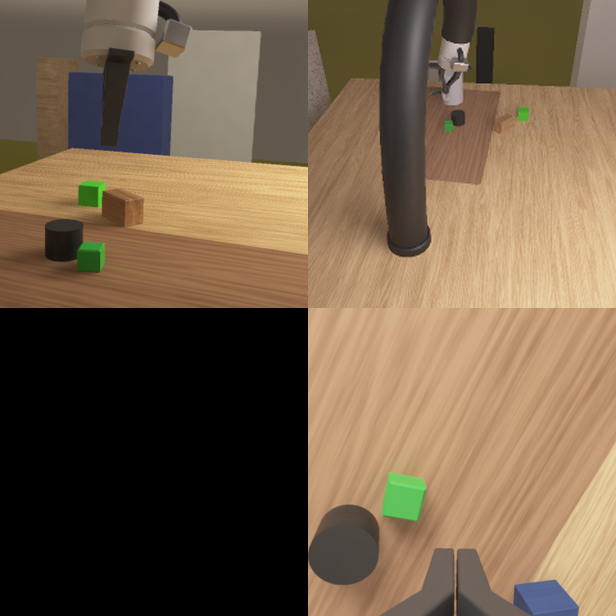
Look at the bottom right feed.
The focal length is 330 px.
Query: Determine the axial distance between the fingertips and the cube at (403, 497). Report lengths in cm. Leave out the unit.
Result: 10.1
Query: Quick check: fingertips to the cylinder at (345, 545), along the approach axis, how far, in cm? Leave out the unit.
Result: 8.7
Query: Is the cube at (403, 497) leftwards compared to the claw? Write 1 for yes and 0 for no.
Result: 1
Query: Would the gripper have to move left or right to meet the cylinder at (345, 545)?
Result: left
